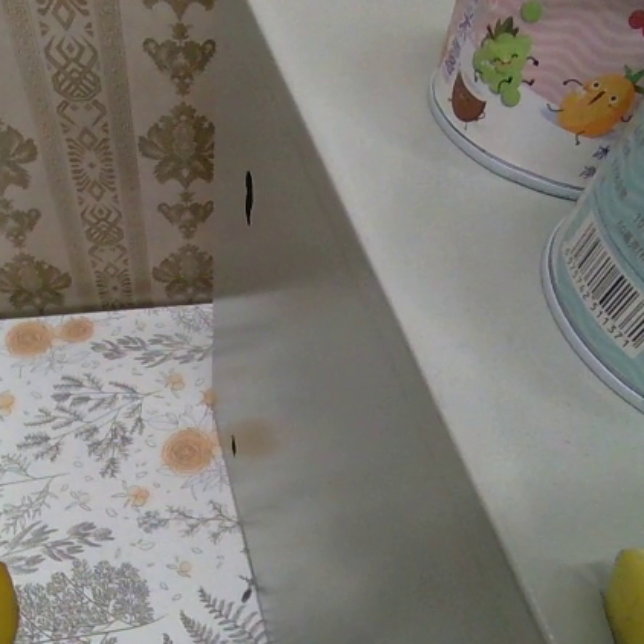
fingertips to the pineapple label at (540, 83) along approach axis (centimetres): 8.4
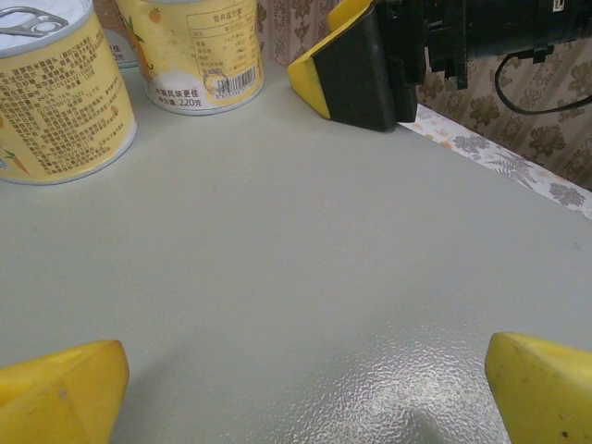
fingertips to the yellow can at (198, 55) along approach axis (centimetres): 13.0
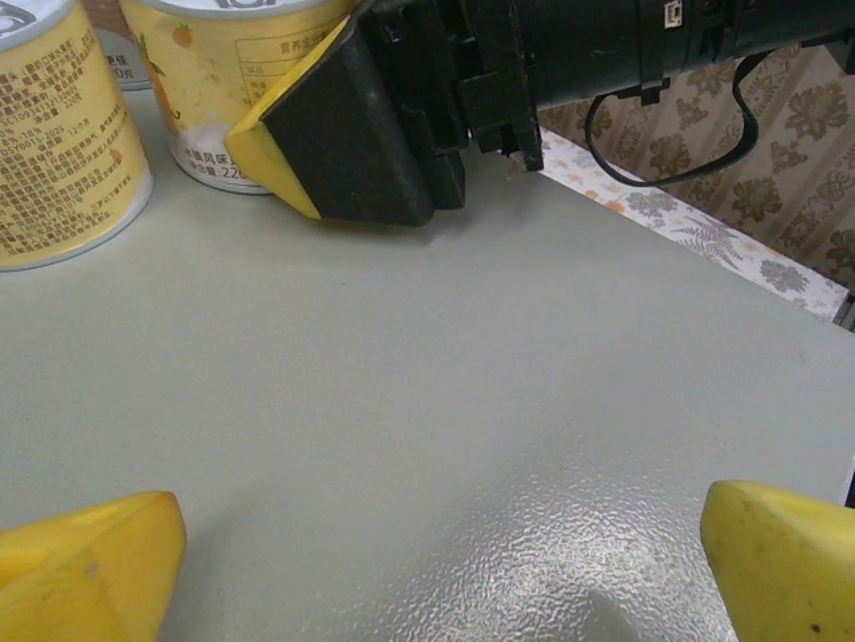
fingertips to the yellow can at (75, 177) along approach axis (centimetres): 8.4
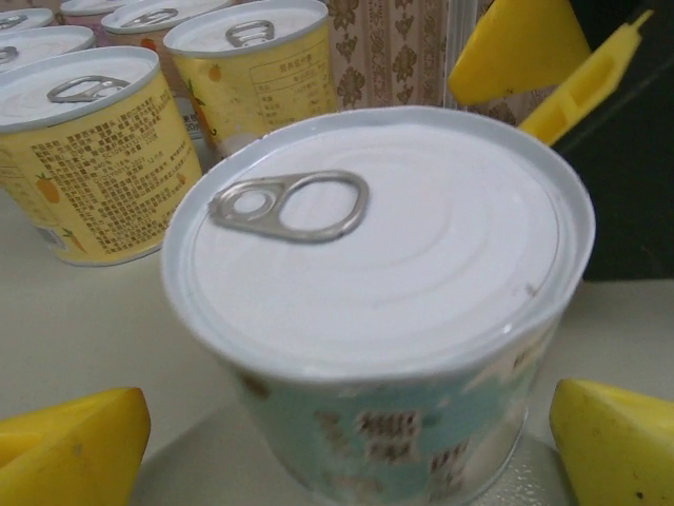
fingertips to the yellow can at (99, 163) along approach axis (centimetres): 7.2
